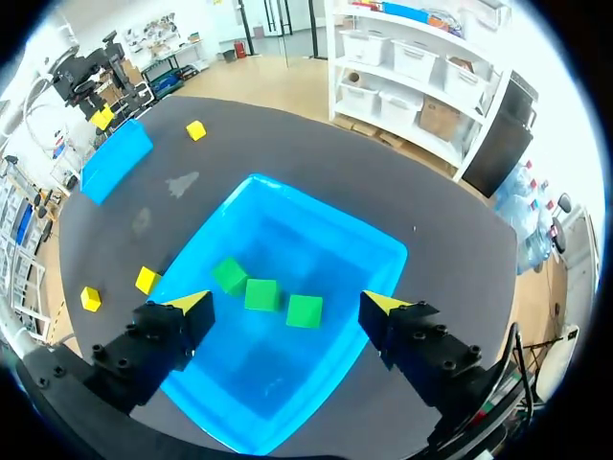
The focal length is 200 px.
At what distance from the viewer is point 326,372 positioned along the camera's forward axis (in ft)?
0.449

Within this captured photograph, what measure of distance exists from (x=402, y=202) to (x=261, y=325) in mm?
237

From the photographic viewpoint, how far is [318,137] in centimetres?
33.1

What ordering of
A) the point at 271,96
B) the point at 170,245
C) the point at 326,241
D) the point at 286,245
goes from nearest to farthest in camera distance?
the point at 326,241 → the point at 286,245 → the point at 170,245 → the point at 271,96

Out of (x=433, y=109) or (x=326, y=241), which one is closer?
(x=326, y=241)

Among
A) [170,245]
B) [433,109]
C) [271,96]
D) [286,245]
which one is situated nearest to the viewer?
[286,245]

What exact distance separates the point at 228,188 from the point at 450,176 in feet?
4.883

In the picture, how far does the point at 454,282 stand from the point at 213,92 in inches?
116.04

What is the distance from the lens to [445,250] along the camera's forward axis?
21.1 centimetres

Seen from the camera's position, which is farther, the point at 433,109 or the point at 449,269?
the point at 433,109

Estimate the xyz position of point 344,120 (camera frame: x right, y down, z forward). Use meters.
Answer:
(0.398, -0.826, 1.435)

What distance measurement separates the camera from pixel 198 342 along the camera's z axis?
0.082 metres

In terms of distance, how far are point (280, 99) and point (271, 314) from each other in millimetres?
2073

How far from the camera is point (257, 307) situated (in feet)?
0.567

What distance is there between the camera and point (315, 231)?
0.209m

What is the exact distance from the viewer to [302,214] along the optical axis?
196mm

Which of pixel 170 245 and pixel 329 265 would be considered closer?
pixel 329 265

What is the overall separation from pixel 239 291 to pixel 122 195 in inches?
15.10

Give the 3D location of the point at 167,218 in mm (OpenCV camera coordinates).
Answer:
(-207, -9, 284)

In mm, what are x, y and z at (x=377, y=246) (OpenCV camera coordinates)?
(72, 20, 164)

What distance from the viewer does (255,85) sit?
201.9 centimetres

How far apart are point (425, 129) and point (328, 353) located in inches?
60.99

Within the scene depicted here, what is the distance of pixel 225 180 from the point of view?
30.5 centimetres
